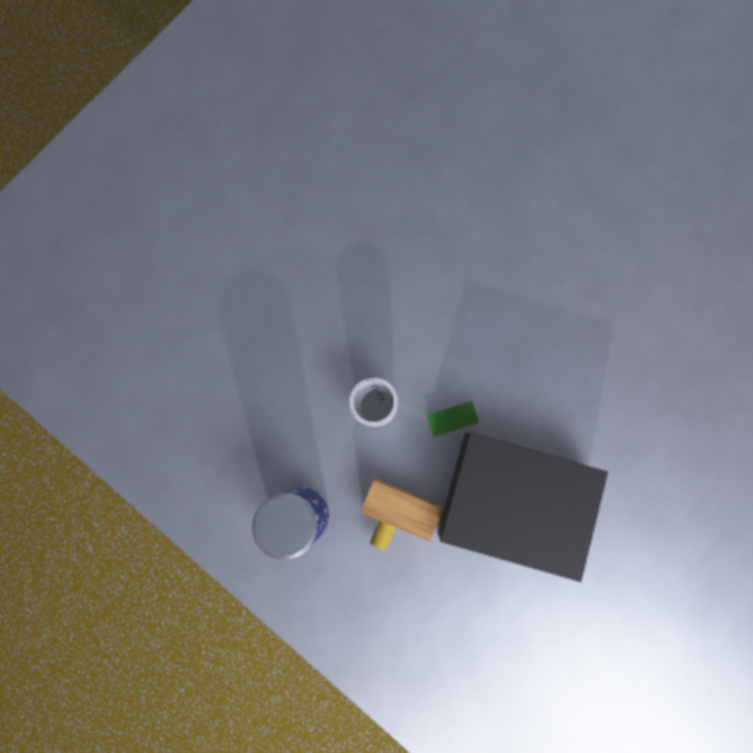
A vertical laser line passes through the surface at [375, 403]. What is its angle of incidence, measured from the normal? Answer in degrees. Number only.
0
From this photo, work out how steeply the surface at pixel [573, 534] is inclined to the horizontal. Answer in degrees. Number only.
0
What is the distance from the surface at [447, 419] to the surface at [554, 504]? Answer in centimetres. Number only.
17.5
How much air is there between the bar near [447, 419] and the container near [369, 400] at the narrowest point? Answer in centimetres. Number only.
4.1
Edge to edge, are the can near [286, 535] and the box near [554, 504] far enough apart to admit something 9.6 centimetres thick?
Yep.
